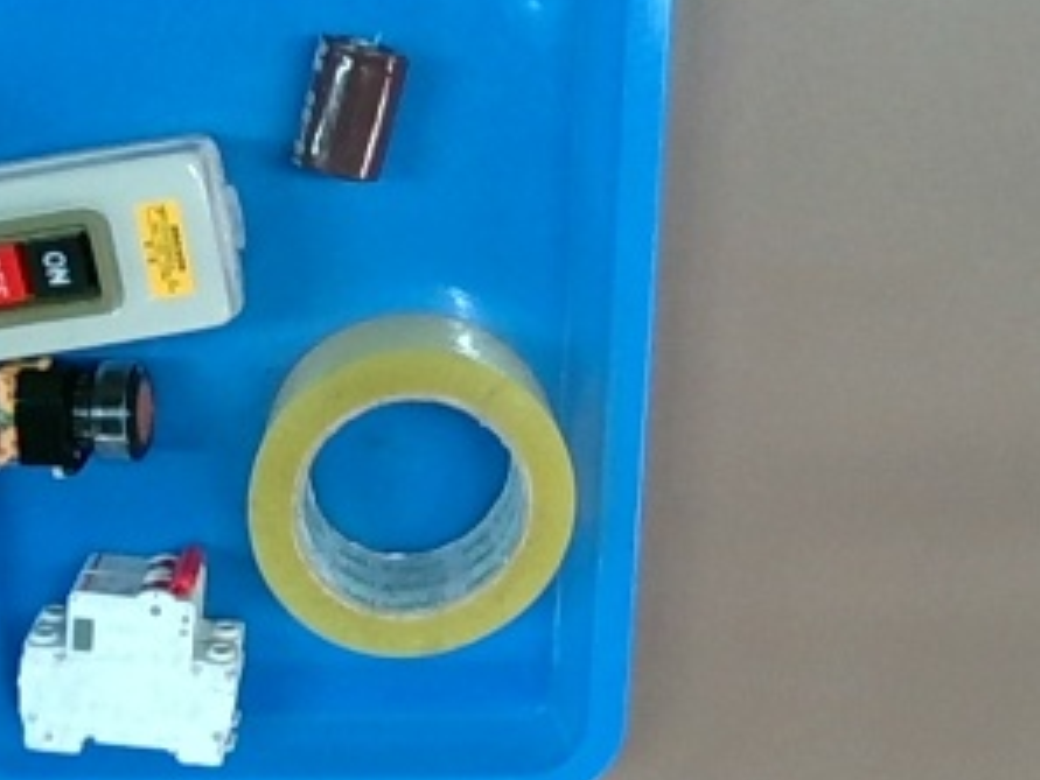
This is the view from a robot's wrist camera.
**To blur out the short dark cylinder at column 358, row 110 for privacy, which half of the image should I blur, right or left?**
Left

**Suppose the grey switch box at column 75, row 250 gets flicked horizontally so it leaves the picture as soon as possible. Does it go left or right?**
Left

